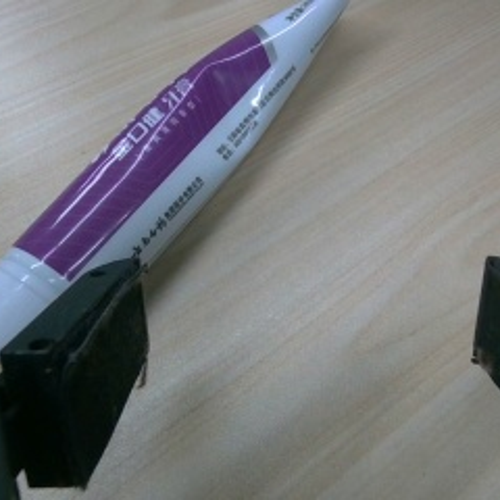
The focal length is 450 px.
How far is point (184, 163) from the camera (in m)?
0.13
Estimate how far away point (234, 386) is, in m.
0.12
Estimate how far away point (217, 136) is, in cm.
14.2
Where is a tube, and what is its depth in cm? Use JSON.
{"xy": [121, 211], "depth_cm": 12.2}
